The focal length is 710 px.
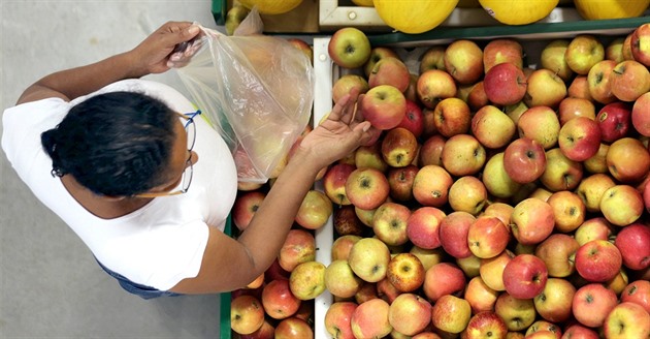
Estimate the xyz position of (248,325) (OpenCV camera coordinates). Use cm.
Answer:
(-21, 42, 193)

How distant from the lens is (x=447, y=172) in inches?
71.5

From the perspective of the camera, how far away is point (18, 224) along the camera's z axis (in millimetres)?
2412

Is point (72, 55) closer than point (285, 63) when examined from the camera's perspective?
No

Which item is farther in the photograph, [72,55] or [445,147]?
[72,55]

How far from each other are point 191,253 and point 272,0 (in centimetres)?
89

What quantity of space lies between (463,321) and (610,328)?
12.8 inches

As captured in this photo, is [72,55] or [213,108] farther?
[72,55]

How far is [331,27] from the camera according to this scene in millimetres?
2008

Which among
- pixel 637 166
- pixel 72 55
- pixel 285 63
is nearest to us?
pixel 637 166

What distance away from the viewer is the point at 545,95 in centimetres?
179

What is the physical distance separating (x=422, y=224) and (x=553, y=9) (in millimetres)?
665

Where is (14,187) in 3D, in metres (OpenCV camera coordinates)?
(-1.05, 0.06, 2.43)

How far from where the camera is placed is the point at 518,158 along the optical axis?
1.66m

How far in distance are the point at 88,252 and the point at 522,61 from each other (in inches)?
60.1

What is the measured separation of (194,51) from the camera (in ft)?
5.67

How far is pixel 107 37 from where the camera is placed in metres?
2.47

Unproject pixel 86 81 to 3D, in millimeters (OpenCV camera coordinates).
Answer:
(-548, -202, 1638)

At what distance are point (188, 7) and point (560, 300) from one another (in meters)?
1.57

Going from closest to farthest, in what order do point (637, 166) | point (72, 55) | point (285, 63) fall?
point (637, 166), point (285, 63), point (72, 55)

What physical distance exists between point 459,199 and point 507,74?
1.07ft

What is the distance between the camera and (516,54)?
1.82 meters

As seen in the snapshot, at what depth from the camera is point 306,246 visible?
6.23ft
